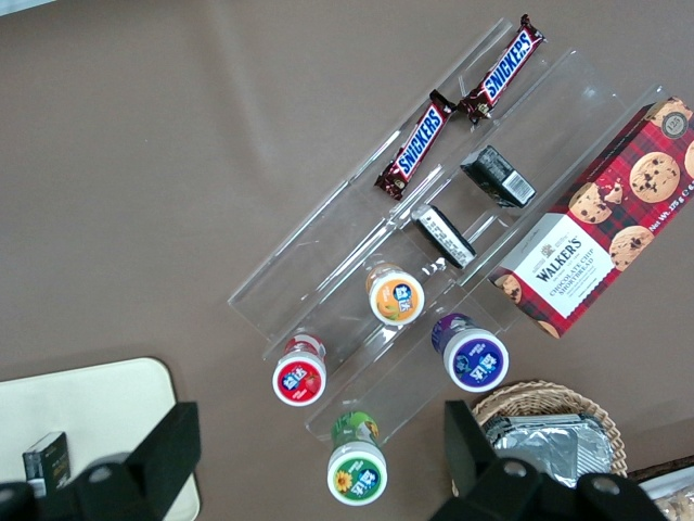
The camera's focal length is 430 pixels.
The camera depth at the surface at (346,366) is 58.2 cm.
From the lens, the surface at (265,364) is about 58.6 cm away.
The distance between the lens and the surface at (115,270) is 56.6 cm.
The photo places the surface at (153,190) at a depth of 55.7 cm.
